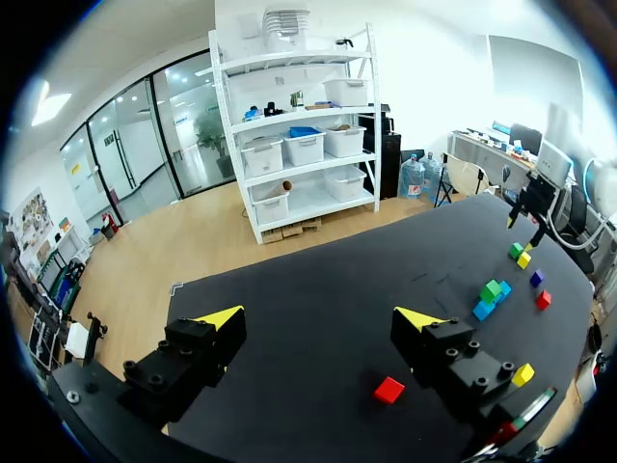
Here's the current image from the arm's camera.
Which of point column 379, row 287 and point column 347, row 374 is at the front, depth-wise? -> point column 347, row 374
Which of point column 310, row 382 and point column 159, row 286 is at the front, depth-wise? -> point column 310, row 382
Give me the range from the camera to point column 332, row 62. Use cm. Digits only. -> 129
Estimate the camera's range to point column 259, row 215. Use cm. Digits only. -> 155
Point column 230, row 109 is how far from the camera? Use cm. Digits only. -> 134
Can you estimate how far point column 347, row 374 is from point column 230, row 109? Use cm. Digits only. -> 183
